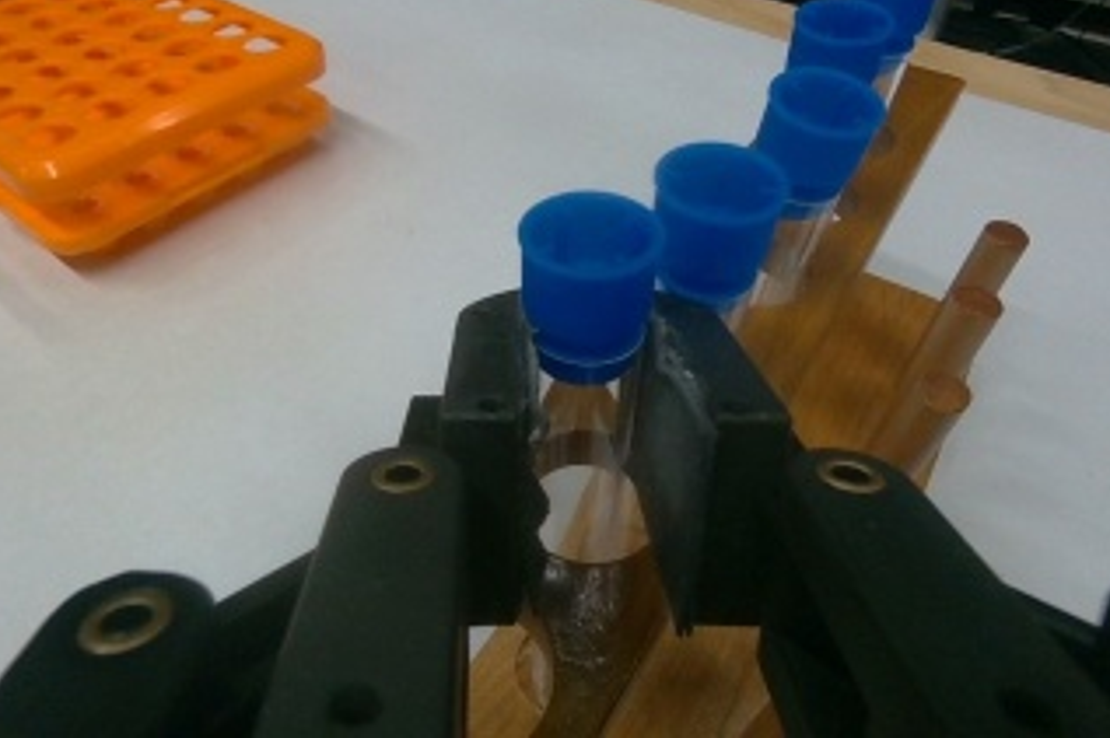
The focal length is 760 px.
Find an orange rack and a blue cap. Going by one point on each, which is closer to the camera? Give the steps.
Orange rack: pixel (103, 89), depth: about 27.8 cm
Blue cap: pixel (586, 232), depth: about 8.1 cm
Compare the depths: 8.1 < 27.8
Closer: blue cap
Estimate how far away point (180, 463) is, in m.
0.215
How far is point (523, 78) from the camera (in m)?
0.377
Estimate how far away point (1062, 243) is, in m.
0.282
